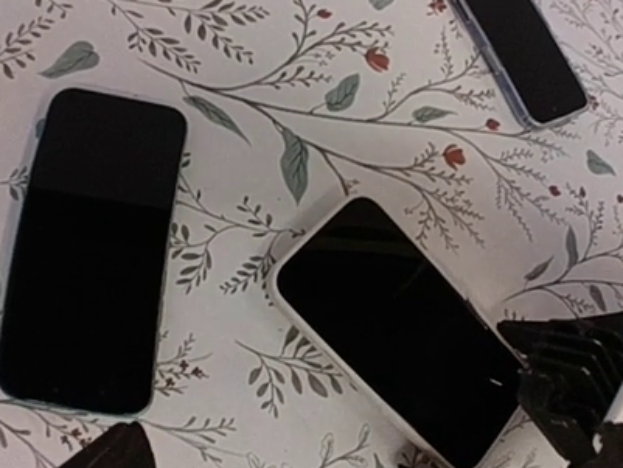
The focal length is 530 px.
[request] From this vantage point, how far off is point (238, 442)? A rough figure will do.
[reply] 9 inches
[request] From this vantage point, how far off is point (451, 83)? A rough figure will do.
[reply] 12 inches
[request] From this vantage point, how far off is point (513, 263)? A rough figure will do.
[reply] 12 inches
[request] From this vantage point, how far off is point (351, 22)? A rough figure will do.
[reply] 12 inches
